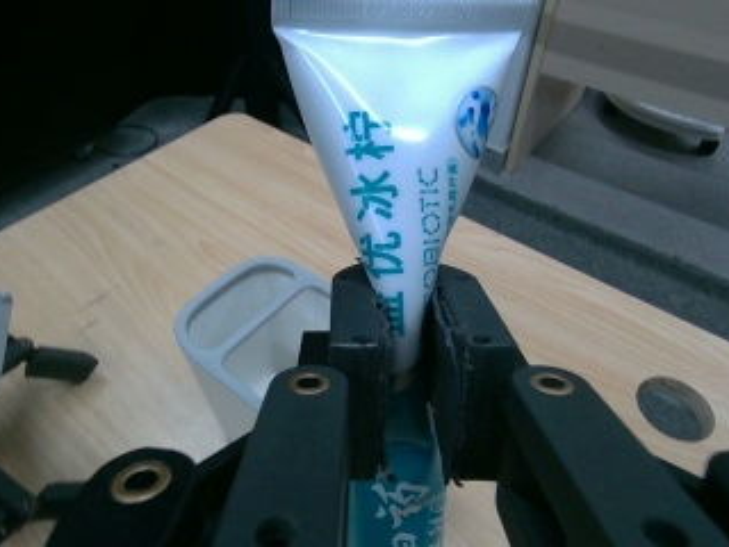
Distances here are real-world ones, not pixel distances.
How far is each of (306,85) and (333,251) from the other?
370 millimetres

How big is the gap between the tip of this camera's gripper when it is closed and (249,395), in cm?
13.4

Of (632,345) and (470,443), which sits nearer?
(470,443)

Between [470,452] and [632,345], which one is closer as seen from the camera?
[470,452]

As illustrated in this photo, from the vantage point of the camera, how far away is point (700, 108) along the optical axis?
3.784 feet

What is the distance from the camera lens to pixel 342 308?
86mm

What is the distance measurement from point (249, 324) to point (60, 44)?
141.7cm

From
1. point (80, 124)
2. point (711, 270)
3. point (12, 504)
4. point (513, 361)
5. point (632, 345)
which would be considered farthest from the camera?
point (80, 124)

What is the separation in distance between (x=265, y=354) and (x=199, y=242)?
22.5 centimetres

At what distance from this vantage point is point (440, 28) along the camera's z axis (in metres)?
0.078

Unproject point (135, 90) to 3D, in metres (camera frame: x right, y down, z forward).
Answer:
(-0.709, -0.568, 1.514)

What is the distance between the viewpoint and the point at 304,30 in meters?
0.079

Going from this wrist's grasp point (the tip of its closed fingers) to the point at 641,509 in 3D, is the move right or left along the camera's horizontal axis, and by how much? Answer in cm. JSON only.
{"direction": "right", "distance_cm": 2.0}

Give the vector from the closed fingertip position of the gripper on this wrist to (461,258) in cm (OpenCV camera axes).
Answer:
(8.0, -2.0, 33.4)

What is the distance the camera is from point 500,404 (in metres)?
0.077

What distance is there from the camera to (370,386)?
0.077m

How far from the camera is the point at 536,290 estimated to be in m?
0.420

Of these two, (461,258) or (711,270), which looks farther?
(711,270)

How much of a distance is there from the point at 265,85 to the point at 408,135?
161.1 cm

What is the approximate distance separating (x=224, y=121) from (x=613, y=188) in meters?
1.302

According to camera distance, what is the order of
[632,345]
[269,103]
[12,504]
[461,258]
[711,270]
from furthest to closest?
1. [269,103]
2. [711,270]
3. [461,258]
4. [632,345]
5. [12,504]

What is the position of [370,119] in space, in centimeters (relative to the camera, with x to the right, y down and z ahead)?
(0.1, -2.5, 8.0)

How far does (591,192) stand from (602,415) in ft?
5.230

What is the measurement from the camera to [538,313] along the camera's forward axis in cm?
40.3

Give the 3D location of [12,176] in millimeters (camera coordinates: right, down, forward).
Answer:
(-977, -269, 1349)

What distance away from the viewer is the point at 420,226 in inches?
3.41

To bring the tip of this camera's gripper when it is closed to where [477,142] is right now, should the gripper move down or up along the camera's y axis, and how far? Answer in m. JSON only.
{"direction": "up", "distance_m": 0.029}
